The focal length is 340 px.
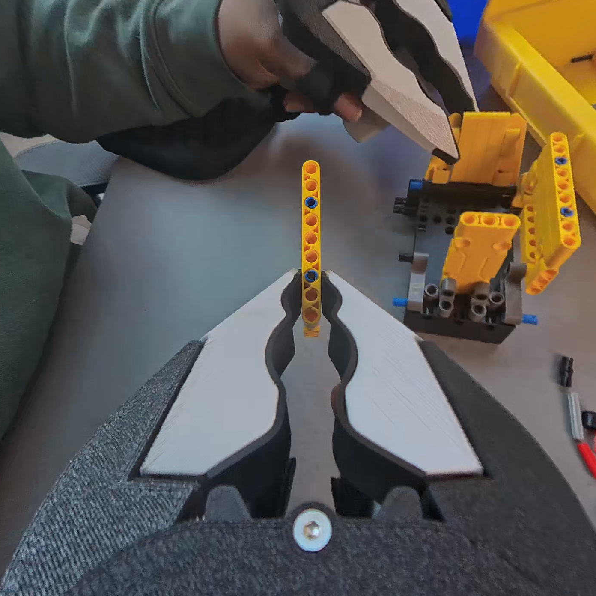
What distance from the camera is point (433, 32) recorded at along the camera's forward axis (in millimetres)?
190

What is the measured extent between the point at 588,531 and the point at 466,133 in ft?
0.651

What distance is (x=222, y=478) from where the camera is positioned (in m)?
0.063

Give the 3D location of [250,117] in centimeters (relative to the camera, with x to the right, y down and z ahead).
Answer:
(-4.0, -15.8, 31.2)

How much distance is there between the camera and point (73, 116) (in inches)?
12.91

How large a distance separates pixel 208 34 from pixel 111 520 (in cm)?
28.0

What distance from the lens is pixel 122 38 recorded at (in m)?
0.275

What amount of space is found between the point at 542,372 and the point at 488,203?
4.13 inches

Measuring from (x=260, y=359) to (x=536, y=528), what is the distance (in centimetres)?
6.3

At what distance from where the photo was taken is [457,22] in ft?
0.989

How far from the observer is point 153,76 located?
0.909 ft

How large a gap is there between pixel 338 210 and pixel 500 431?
218 millimetres

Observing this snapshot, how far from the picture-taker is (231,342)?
9.5cm

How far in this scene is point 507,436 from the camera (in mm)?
67

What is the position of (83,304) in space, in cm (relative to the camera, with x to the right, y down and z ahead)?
(-15.6, 0.5, 26.4)

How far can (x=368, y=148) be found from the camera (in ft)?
0.951

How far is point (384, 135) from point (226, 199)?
14.5 centimetres

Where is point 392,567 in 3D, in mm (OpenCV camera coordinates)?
(13, 37, 46)
